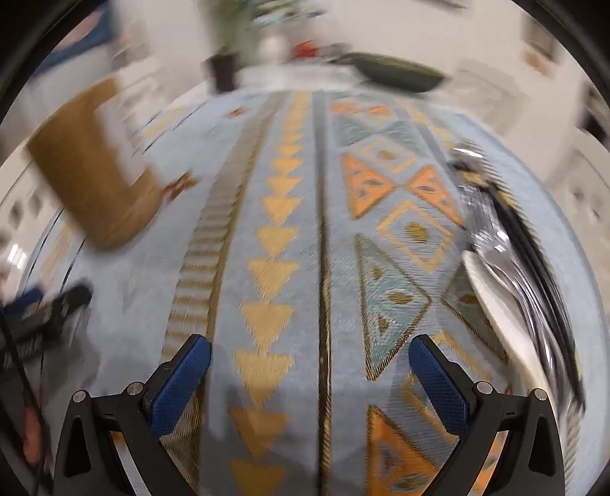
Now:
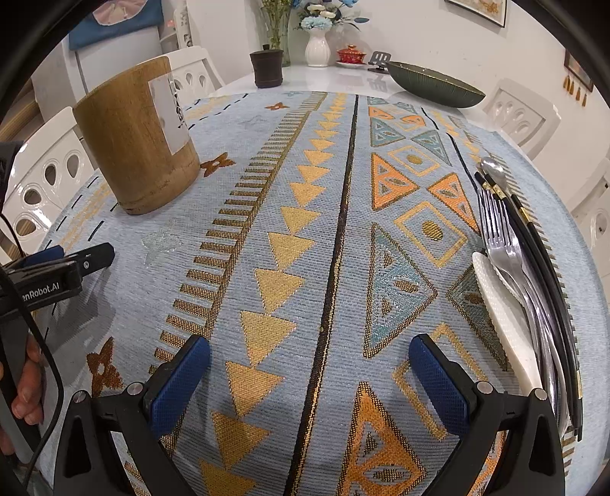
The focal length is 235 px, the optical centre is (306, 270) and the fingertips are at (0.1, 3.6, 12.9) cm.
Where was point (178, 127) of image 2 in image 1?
[132, 155]
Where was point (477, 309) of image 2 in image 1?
[473, 310]
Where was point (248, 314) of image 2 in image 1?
[242, 356]
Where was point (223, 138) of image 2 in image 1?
[184, 155]
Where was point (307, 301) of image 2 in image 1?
[301, 332]
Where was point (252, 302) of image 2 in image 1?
[243, 344]
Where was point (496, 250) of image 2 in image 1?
[484, 243]
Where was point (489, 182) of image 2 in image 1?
[466, 170]
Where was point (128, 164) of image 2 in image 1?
[87, 203]
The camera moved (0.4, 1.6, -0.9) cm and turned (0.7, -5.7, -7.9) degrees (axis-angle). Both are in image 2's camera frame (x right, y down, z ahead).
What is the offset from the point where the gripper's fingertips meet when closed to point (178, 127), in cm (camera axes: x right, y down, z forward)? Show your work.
Same point in image 1: (132, 155)
Lens distortion: too large to triangulate
Estimated depth ≈ 15.1 cm
Right of the camera ≈ -10.9 cm
Down from the camera ≈ -12.2 cm
Offset = (right, down, depth) − fingertips = (-10.9, -12.2, 15.1) − (0.1, 3.6, 12.9) = (-11.0, -15.8, 2.2) cm
Between the fingers? no
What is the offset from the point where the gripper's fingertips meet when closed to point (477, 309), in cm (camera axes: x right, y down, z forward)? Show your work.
Same point in image 1: (473, 310)
Lens distortion: too large to triangulate
Estimated depth ≈ 11.5 cm
Right of the camera ≈ 10.5 cm
Down from the camera ≈ 2.4 cm
Offset = (right, down, depth) − fingertips = (10.5, 2.4, 11.5) − (0.1, 3.6, 12.9) = (10.4, -1.2, -1.4) cm
Between the fingers? no
